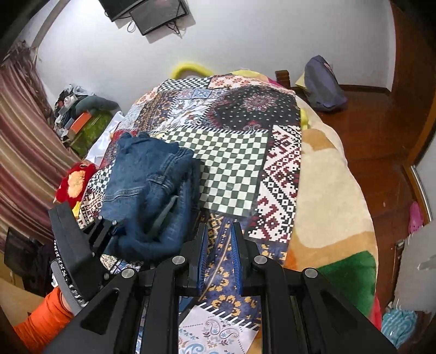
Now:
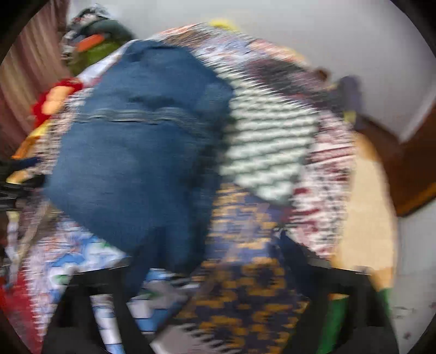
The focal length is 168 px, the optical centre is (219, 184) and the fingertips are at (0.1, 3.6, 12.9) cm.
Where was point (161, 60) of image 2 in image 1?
[142, 151]
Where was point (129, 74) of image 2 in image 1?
[127, 164]
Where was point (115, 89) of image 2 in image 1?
[122, 176]
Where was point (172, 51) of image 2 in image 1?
[147, 142]
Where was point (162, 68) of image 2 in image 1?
[144, 156]
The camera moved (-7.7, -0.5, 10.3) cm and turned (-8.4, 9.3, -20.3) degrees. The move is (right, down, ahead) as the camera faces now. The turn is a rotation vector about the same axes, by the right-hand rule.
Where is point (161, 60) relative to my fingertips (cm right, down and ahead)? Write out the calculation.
In image 1: (142, 151)
Lens distortion: too large to triangulate
Estimated depth ≈ 16.0 cm
Right of the camera ≈ -7.3 cm
Down from the camera ≈ -15.6 cm
Offset = (right, down, depth) − fingertips = (-7.3, -15.6, 16.0) − (0.1, 3.6, 12.9) = (-7.4, -19.2, 3.1) cm
Between the fingers? no
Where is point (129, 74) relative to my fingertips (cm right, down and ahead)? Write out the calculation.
In image 1: (127, 164)
Lens distortion: too large to triangulate
Estimated depth ≈ 16.6 cm
Right of the camera ≈ -12.1 cm
Down from the camera ≈ -14.8 cm
Offset = (right, down, depth) − fingertips = (-12.1, -14.8, 16.6) − (0.1, 3.6, 12.9) = (-12.2, -18.4, 3.7) cm
Between the fingers? no
